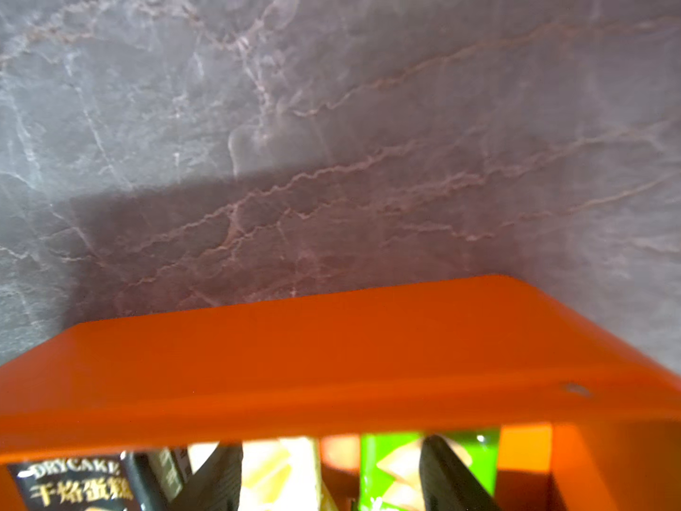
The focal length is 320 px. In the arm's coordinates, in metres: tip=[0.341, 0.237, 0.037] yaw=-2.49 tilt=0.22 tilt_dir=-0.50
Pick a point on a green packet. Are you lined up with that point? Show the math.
Green packet: pixel (394, 475)
Spot straight below the gripper: (335, 403)
Error right in the picture ~ 0.021 m
Error up in the picture ~ -0.016 m
Picture right, in the arm's axes = (cos(yaw), sin(yaw)) = (cos(-2.49), sin(-2.49)) = (-0.795, -0.606)
Picture up, in the arm's axes = (-sin(yaw), cos(yaw)) = (0.606, -0.795)
Move = error right * picture right + error up * picture up = 0.021 * (-0.795, -0.606) + (-0.016) * (0.606, -0.795) = (-0.026, 0.000) m
Goal = tip + move = (0.341, 0.237) + (-0.026, 0.000) = (0.315, 0.237) m
Distance to move = sqrt((-0.026)**2 + 0.000**2) = 0.026 m
Lined up (within 0.02 m)? 0.026 >= 0.02, so no
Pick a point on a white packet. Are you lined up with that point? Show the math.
White packet: pixel (276, 480)
Spot straight below the gripper: (335, 403)
Error right in the picture ~ -0.019 m
Error up in the picture ~ -0.016 m
Picture right, in the arm's axes = (cos(yaw), sin(yaw)) = (cos(-2.49), sin(-2.49)) = (-0.795, -0.606)
Picture up, in the arm's axes = (-sin(yaw), cos(yaw)) = (0.606, -0.795)
Move = error right * picture right + error up * picture up = -0.019 * (-0.795, -0.606) + (-0.016) * (0.606, -0.795) = (0.005, 0.024) m
Goal = tip + move = (0.341, 0.237) + (0.005, 0.024) = (0.346, 0.261) m
Distance to move = sqrt(0.005**2 + 0.024**2) = 0.025 m
Lined up (within 0.02 m)? 0.025 >= 0.02, so no
